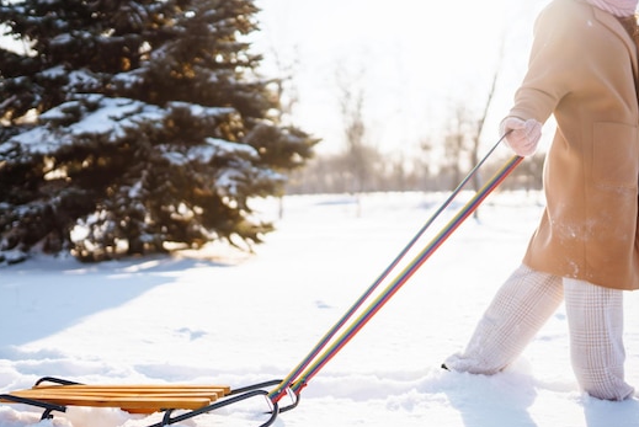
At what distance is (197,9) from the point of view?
8.05 meters

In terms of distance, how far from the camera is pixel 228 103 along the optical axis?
8958 mm

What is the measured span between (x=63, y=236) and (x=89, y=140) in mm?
1894

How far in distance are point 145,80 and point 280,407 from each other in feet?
23.9

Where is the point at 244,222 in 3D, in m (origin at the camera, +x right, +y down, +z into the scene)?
(-1.38, 0.15, 9.13)

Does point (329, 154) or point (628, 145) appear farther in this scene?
point (329, 154)

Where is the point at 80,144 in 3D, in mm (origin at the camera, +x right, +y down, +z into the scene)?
(-3567, -1036, 7449)

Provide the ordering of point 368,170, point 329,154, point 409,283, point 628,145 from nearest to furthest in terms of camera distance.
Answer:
point 628,145 < point 409,283 < point 368,170 < point 329,154

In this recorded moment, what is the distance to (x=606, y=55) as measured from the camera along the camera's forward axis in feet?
6.49

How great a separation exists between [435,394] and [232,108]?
691 cm

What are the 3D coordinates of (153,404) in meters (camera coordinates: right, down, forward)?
(-0.63, 0.72, 1.92)

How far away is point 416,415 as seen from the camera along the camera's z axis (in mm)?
2111

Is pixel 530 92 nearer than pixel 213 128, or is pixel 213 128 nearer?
pixel 530 92

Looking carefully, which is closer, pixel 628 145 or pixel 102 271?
pixel 628 145

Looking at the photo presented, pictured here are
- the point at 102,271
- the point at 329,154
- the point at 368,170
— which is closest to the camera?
the point at 102,271

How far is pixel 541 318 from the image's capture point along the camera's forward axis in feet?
7.41

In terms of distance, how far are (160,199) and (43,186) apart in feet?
6.13

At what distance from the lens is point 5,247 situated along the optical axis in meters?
8.36

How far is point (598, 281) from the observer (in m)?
1.98

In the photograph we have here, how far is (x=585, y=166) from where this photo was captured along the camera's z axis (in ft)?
6.49

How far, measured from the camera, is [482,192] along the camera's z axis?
1.95m

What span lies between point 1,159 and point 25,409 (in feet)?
22.4

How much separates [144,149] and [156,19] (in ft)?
8.86
